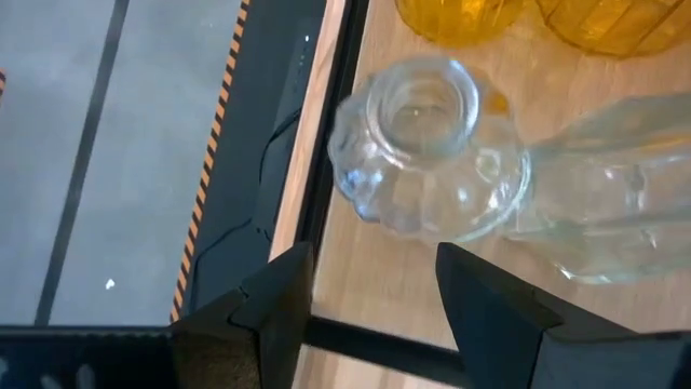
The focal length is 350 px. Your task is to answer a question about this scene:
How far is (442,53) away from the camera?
0.161 metres

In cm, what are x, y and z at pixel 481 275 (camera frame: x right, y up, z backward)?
(3.1, -1.8, -8.1)

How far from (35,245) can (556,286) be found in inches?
74.70

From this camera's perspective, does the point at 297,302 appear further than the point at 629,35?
No

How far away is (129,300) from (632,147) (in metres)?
1.551

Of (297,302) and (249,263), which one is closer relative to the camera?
(297,302)

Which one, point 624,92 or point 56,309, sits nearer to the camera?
point 624,92

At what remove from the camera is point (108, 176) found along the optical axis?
4.555ft

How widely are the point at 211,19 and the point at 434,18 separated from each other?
4.785 feet

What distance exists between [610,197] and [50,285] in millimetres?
1847

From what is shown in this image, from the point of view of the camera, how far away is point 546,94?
0.150 meters

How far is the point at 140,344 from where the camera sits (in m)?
0.034

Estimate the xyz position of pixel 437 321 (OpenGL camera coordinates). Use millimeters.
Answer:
(34, -46, -130)

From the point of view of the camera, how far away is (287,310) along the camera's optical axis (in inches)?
2.96

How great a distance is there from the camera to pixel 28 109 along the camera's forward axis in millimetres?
1516

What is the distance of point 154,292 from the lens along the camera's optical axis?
1284 mm

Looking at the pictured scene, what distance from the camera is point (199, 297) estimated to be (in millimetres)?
1228

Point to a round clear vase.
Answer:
(427, 152)
